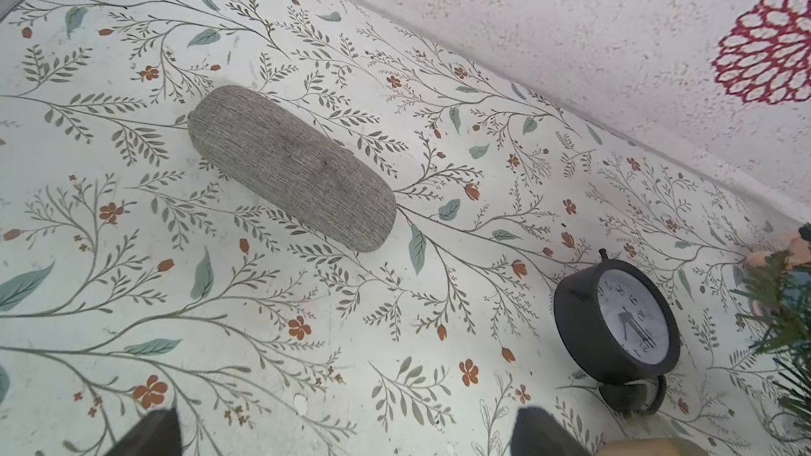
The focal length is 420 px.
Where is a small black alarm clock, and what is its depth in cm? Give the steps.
Pixel: (617, 327)
Edges: (577, 272), (664, 390)
Apparent span = √((664 − 577)² + (390 − 272)²) = 147 px
Real span ≈ 11.7 cm
Depth = focal length × real span ÷ apparent span = 420 × 11.7 ÷ 147 = 33.4 cm
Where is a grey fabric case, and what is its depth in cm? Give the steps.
Pixel: (263, 147)
Edges: (198, 104), (391, 230)
Apparent span = √((391 − 198)² + (230 − 104)²) = 230 px
Real span ≈ 15.4 cm
Depth = focal length × real span ÷ apparent span = 420 × 15.4 ÷ 230 = 28.1 cm
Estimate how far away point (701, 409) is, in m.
0.347
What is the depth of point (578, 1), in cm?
44.8
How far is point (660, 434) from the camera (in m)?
0.323
